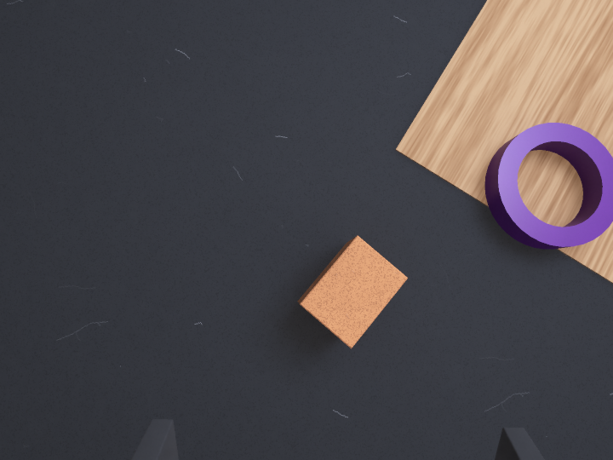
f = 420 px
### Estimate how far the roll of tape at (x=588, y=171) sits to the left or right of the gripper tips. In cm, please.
Right by 24.0 centimetres

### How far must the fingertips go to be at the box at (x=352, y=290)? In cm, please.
Around 17.7 centimetres

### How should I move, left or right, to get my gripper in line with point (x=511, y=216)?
Right

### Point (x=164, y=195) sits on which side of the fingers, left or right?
Left

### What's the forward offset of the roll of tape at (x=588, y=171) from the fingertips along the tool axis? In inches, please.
Around 10.8 inches

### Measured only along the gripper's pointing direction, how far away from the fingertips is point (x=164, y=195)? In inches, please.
Around 10.0 inches

